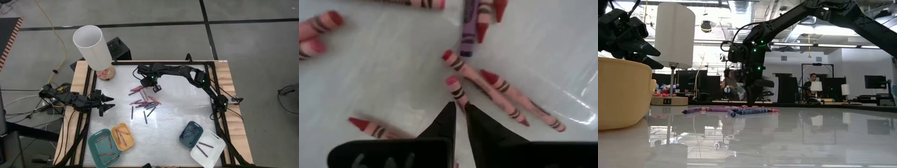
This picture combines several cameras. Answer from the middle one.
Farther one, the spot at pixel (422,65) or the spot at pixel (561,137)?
The spot at pixel (561,137)
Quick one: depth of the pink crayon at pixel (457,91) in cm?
10.8 cm
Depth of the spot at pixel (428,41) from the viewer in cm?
9.8 cm
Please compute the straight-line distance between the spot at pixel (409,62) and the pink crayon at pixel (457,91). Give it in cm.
3.8 cm
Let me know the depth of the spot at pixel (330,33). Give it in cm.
8.7 cm
